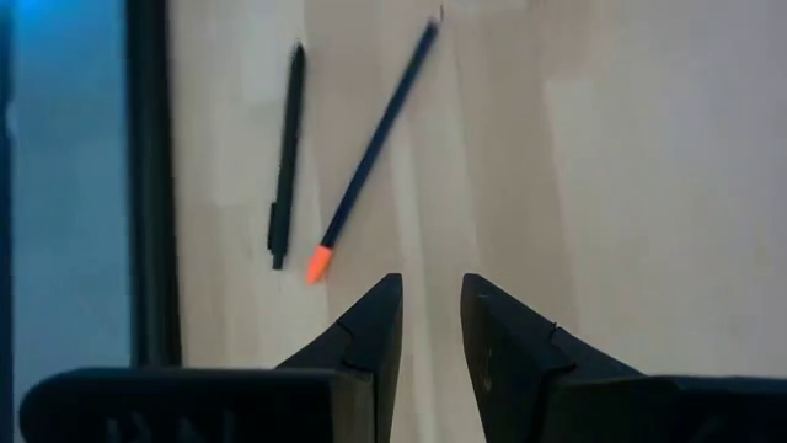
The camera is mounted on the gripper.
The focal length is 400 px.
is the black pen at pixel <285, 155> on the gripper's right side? No.
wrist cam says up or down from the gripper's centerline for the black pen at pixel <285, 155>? up
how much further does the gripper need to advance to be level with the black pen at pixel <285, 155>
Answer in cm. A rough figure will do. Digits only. 16
